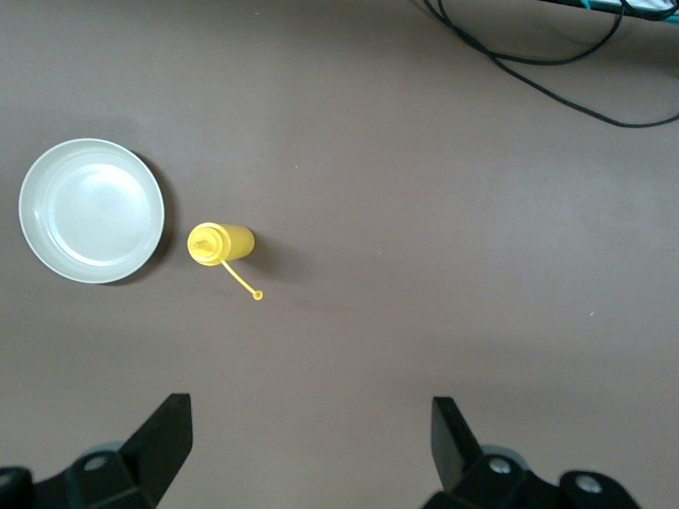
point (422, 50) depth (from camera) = 568mm.
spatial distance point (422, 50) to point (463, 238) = 269mm.
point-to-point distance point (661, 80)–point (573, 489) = 693mm.
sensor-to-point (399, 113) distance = 575mm.
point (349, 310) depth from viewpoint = 594mm.
